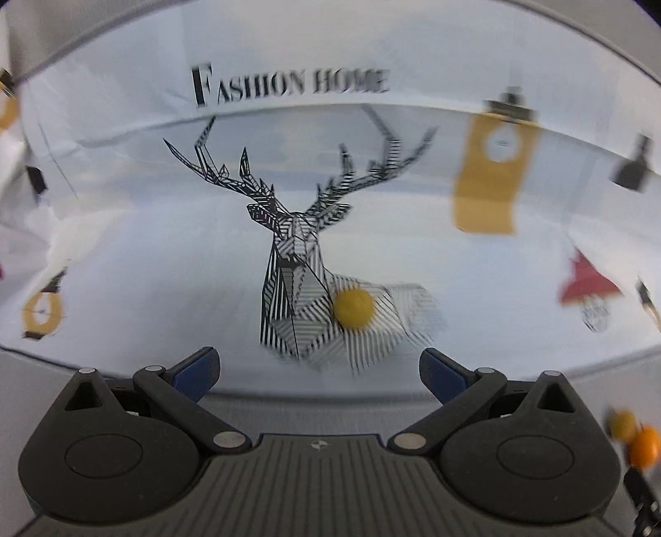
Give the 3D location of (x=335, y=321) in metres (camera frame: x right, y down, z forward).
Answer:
(0.008, 0.028, 0.194)

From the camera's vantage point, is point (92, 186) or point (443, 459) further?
point (92, 186)

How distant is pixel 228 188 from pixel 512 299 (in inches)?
9.19

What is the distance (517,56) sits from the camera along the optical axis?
13.0cm

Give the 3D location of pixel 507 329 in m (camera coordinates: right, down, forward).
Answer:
(0.132, 0.038, 0.188)

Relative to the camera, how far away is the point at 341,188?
0.735 ft

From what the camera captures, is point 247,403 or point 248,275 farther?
point 248,275

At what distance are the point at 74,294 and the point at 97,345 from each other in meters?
0.06

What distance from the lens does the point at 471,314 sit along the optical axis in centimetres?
19.5

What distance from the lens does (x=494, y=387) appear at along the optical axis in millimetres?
79

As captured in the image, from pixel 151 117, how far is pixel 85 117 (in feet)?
0.22

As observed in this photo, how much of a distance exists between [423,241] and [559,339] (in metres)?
0.14

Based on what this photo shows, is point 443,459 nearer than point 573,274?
Yes

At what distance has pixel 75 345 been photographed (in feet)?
0.58

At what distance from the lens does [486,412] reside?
0.07 m

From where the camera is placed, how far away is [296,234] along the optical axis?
22.2 centimetres

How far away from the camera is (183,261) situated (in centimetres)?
21.4

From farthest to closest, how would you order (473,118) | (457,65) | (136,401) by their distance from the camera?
(473,118)
(457,65)
(136,401)

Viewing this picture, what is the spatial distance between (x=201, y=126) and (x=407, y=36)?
5.82 inches

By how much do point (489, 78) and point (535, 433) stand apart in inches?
7.86

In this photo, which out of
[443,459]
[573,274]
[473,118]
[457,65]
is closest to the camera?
[443,459]

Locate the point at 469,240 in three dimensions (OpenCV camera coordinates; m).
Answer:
(0.115, -0.028, 0.220)

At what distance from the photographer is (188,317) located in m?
0.20
